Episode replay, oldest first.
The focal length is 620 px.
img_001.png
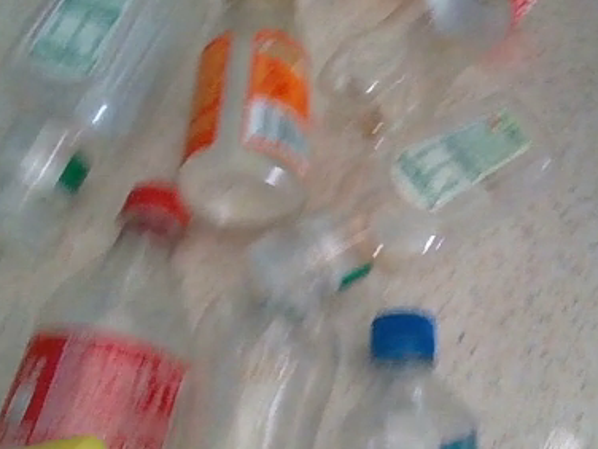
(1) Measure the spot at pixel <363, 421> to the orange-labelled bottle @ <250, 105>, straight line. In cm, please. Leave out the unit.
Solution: 14.9
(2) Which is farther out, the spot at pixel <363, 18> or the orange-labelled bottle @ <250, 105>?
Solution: spot at pixel <363, 18>
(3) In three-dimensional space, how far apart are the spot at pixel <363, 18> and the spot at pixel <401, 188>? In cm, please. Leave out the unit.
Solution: 16.7
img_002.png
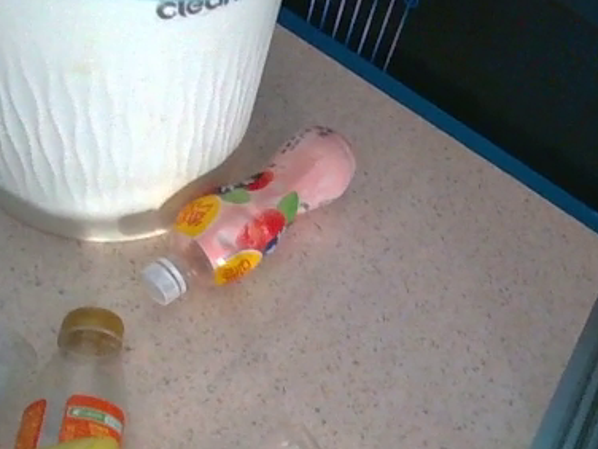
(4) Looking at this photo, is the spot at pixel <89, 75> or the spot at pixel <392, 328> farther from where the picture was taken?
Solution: spot at pixel <392, 328>
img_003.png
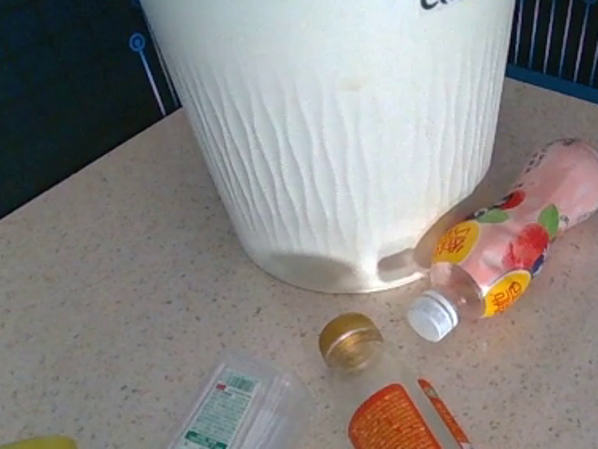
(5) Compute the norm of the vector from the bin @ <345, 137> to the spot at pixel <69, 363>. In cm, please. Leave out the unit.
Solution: 26.8
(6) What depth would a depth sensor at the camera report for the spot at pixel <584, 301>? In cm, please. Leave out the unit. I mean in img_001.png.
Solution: 33.3
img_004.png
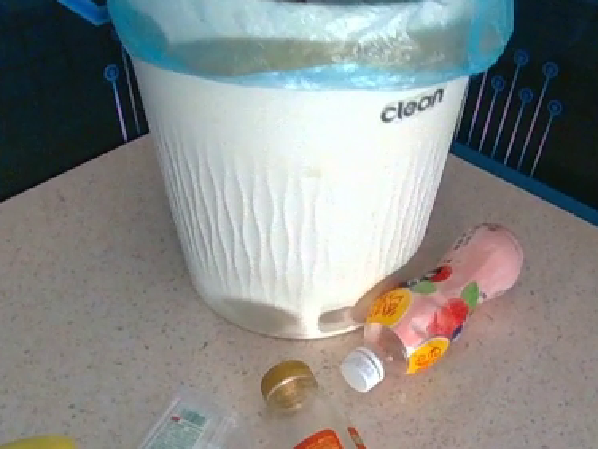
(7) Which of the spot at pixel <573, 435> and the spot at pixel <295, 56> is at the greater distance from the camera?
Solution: spot at pixel <573, 435>
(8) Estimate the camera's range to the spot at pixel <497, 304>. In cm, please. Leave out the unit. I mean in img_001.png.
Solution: 32.7
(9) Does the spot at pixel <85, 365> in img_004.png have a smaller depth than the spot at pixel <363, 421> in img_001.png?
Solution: no
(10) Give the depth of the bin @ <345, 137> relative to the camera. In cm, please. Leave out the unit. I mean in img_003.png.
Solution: 37.1
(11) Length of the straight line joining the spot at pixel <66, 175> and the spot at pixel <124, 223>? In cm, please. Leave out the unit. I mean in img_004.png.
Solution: 10.6
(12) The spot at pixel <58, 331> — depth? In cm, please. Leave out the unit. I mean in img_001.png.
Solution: 24.4
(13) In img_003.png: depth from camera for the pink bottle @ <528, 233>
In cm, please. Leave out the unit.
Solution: 41.2
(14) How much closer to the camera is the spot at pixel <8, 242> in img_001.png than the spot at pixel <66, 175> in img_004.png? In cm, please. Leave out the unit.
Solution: 40.5
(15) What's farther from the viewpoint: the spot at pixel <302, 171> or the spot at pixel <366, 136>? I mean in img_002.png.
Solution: spot at pixel <366, 136>
